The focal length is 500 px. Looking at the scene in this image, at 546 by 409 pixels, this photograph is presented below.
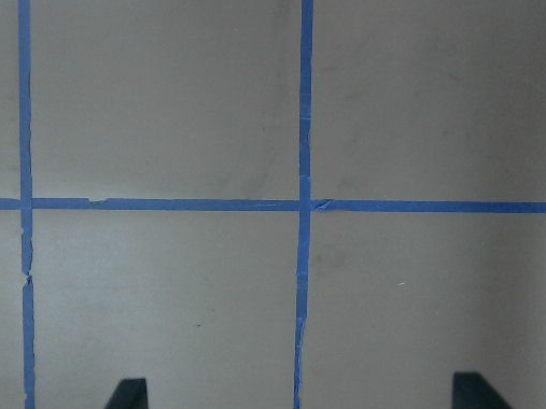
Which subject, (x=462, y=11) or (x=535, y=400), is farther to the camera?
(x=535, y=400)

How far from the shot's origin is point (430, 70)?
439 millimetres

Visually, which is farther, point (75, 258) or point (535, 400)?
point (535, 400)

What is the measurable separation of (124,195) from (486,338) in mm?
350

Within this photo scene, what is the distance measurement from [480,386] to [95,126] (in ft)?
1.239

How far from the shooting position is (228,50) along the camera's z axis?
0.429 meters

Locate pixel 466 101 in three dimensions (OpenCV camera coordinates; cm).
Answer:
(16.9, -9.0, 44.3)

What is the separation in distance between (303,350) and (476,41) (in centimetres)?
31.2

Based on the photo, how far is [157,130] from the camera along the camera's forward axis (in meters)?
0.431

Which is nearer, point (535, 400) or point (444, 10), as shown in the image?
point (444, 10)

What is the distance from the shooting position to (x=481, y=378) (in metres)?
0.143

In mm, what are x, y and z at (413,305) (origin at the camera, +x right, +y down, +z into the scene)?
(126, 91, 455)

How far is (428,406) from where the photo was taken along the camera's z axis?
463 mm

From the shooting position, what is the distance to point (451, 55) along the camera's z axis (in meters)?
0.439

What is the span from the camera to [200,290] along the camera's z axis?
443 millimetres

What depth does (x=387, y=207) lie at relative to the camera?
446 millimetres

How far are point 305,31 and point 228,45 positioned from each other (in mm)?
67

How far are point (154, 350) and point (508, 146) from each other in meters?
0.363

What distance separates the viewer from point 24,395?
1.449ft

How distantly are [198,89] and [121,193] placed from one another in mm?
112

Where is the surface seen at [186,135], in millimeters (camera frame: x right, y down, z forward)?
(-75, -60, 432)
